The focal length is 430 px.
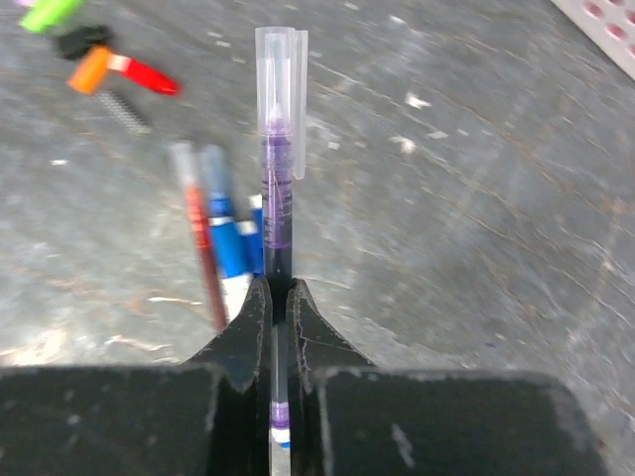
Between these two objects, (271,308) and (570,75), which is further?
(570,75)

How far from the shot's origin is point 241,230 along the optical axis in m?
0.249

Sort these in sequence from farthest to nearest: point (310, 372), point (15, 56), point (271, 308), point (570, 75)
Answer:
point (15, 56) → point (570, 75) → point (271, 308) → point (310, 372)

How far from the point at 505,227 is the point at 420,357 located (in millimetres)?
90

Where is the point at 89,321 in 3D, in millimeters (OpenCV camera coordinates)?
(-154, 57, 279)

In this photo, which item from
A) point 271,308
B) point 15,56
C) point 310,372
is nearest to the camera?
point 310,372

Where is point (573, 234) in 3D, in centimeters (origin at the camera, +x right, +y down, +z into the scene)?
(14.1, -0.2, 24.6)

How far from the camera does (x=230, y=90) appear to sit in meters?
0.254

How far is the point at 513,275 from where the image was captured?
25.1cm

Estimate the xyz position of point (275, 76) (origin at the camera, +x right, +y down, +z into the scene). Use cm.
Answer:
(-1.2, -4.7, 12.4)

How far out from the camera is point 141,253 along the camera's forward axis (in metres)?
0.270

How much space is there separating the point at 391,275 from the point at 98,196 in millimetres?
192

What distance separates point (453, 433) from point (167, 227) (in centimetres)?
25.8

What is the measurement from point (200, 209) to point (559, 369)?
22.9 cm

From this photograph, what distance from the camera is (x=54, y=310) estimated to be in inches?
11.04

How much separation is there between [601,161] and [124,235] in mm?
282

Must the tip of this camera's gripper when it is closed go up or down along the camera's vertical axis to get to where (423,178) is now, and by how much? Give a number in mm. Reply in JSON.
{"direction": "up", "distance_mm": 51}

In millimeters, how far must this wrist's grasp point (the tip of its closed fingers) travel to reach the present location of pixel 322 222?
113

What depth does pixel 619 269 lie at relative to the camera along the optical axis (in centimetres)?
24.6

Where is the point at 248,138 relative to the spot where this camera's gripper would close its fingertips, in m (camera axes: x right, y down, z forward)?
(-0.029, -0.077, 0.107)

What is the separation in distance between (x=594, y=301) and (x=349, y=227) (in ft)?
0.465

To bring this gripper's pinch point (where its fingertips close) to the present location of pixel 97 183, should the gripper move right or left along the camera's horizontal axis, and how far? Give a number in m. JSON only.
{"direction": "left", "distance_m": 0.130}

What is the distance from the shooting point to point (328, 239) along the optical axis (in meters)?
0.258

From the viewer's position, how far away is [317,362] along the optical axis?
78 millimetres

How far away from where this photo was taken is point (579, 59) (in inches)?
9.29

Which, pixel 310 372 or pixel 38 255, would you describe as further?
pixel 38 255
